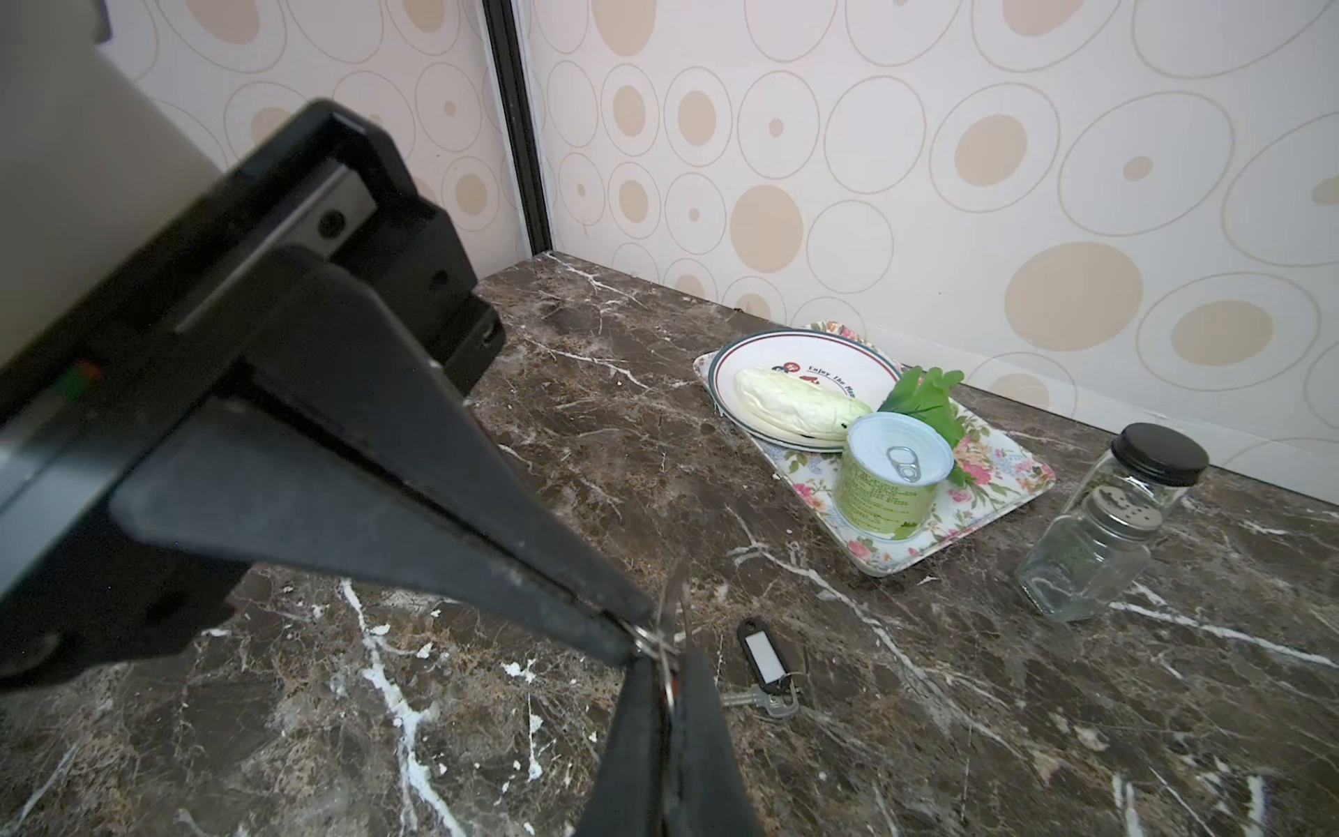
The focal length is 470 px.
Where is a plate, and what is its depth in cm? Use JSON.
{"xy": [830, 361], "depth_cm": 53.0}
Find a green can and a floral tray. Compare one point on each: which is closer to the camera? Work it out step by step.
Green can: at (895, 457), depth ≈ 34.7 cm
Floral tray: at (1011, 478), depth ≈ 41.4 cm
Comparison: 34.7 < 41.4
Closer to the camera: green can
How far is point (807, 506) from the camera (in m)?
0.390
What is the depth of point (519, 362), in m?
0.569
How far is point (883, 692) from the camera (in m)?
0.288
